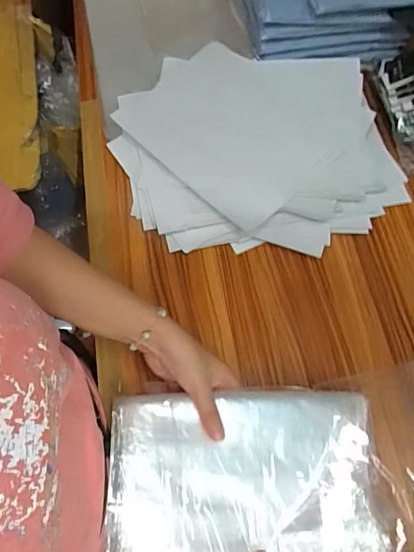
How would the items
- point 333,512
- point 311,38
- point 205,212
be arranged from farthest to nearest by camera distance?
1. point 311,38
2. point 205,212
3. point 333,512

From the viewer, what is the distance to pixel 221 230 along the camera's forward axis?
22.22 inches

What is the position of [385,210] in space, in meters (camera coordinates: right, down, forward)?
(0.228, -0.085, 0.613)

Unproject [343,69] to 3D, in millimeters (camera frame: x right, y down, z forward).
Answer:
(186, -288, 648)

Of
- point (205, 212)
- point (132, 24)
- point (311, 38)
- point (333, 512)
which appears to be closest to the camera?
point (333, 512)

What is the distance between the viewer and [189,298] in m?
0.553

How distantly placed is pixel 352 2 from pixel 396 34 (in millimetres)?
117

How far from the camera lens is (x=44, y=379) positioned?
0.739ft

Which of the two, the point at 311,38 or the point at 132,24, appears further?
the point at 132,24

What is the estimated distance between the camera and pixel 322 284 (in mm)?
573

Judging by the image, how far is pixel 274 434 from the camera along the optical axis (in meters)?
0.440

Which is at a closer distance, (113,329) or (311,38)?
(113,329)

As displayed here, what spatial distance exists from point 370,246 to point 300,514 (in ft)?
1.109

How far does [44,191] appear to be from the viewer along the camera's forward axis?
2.497 ft

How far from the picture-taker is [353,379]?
47.5 cm

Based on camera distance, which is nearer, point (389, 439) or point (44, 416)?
point (44, 416)

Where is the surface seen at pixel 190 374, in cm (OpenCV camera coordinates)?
(-1.8, 9.6, 42.7)

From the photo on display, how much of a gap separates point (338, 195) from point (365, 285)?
0.395 feet

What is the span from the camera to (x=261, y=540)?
39.6 centimetres

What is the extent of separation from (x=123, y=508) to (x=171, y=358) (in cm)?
13.7

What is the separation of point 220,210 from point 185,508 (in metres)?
0.343

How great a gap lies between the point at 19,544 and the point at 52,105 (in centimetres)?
68.3

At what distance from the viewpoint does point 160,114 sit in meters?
0.611
